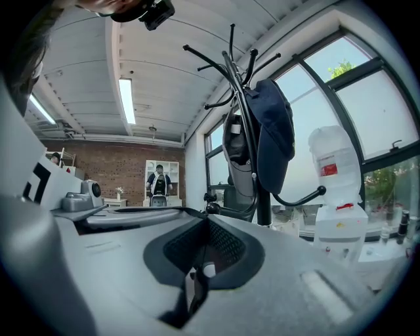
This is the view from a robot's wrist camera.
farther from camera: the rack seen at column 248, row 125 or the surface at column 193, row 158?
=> the surface at column 193, row 158
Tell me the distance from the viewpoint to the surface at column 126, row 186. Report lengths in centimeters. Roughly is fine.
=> 238 centimeters
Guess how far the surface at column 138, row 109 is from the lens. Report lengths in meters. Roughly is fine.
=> 1.89 meters
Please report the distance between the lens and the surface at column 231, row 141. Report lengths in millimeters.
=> 296 millimeters
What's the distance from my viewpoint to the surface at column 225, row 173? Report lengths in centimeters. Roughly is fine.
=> 198 centimeters
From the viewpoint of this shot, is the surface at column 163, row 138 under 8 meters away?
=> yep
